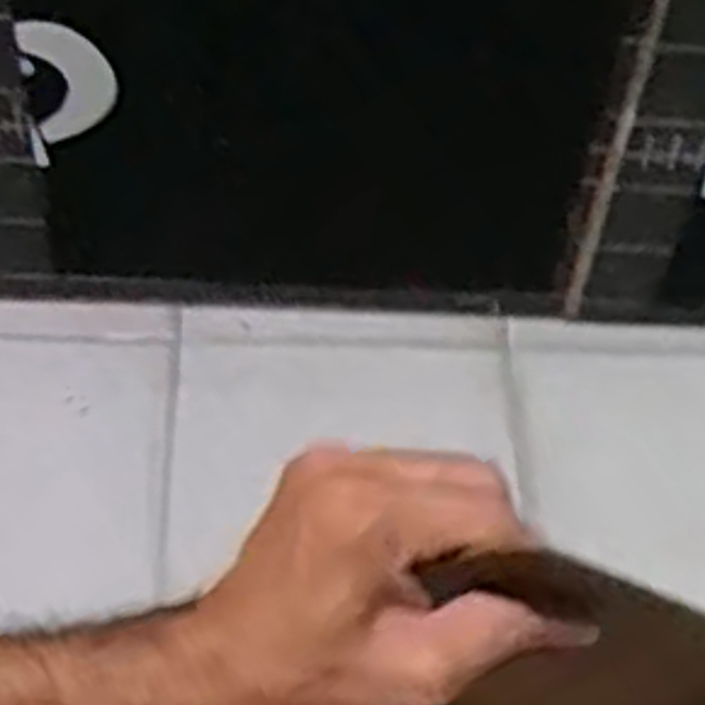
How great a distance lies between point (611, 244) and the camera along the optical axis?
5.250ft

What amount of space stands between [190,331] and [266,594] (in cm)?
129.8

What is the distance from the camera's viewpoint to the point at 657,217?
5.150ft

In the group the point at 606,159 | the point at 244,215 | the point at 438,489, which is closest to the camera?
the point at 438,489

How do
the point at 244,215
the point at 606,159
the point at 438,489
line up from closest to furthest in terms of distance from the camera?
the point at 438,489 → the point at 606,159 → the point at 244,215

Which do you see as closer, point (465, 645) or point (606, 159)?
point (465, 645)

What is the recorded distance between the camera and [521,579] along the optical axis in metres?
0.429

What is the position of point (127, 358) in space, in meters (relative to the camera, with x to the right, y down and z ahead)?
(-0.285, 0.008, 1.707)

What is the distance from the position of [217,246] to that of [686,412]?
1.963 ft

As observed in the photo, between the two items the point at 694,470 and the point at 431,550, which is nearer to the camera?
the point at 431,550

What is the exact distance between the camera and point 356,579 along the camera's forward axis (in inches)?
15.96

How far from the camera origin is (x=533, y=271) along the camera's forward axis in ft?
5.544

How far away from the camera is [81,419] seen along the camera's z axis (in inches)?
65.82

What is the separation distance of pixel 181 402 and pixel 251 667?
1.311 m

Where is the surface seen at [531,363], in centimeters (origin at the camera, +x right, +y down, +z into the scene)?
(21.8, 1.2, 171.8)

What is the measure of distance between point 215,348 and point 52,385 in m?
0.213

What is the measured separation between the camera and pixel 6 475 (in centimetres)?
171.1

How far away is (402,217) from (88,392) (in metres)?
0.452

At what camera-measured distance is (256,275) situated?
1.690 m

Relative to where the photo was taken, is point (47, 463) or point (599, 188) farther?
point (47, 463)

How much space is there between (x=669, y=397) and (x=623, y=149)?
14.53 inches

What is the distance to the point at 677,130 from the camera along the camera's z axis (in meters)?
1.450

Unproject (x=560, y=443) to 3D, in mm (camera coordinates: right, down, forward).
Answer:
(250, 109, 1707)
